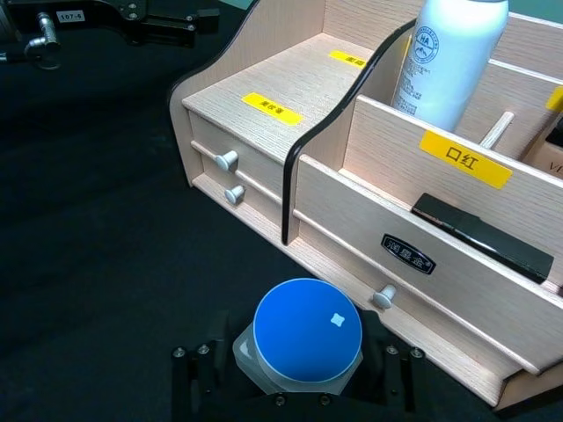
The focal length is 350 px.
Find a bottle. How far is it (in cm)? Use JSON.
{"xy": [456, 35], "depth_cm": 17.3}
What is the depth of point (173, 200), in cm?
29.8
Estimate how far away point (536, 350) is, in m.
0.162
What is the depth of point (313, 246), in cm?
25.9
